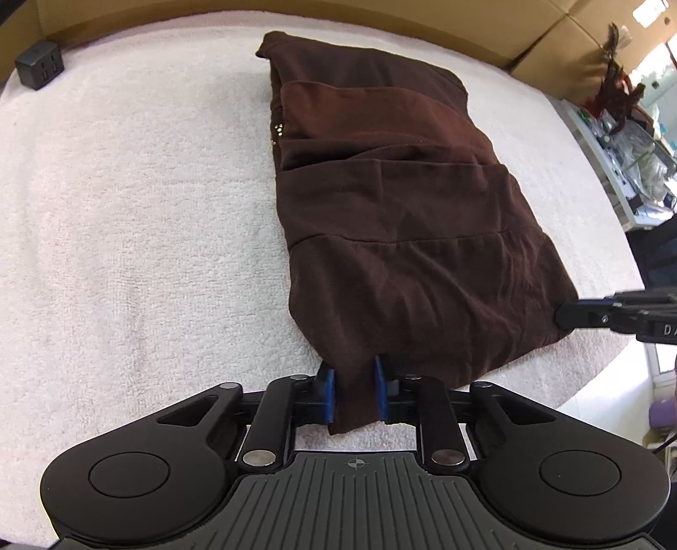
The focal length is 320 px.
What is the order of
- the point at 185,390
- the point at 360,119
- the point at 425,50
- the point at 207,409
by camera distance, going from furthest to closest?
the point at 425,50, the point at 360,119, the point at 185,390, the point at 207,409

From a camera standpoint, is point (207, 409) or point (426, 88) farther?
point (426, 88)

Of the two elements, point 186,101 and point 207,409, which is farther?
point 186,101

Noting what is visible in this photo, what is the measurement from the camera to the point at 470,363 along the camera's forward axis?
0.571 ft

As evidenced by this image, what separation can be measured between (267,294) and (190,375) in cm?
6.2

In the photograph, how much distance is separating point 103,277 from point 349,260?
142 mm

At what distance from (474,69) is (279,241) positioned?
39.6 centimetres

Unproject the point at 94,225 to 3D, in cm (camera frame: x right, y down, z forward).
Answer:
(-15.3, -3.3, 15.6)

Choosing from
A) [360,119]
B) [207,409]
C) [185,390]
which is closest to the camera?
[207,409]

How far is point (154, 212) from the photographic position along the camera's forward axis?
17.2 cm

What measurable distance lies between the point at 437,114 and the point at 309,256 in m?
0.147

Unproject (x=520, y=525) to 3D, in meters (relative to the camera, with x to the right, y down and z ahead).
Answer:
(0.031, 0.044, 0.036)

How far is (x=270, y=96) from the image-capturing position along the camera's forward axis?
0.231 m

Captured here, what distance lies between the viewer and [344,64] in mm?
204

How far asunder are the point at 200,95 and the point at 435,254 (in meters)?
0.217

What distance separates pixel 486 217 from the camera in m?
0.195

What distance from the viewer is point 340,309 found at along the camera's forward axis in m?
0.157

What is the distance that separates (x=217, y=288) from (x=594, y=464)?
0.178m

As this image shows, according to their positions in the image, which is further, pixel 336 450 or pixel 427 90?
pixel 427 90

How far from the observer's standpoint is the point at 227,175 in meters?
0.195

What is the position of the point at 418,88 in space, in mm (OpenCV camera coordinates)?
(62, -151, 221)

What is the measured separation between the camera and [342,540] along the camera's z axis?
38 mm

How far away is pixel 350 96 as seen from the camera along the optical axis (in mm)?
193
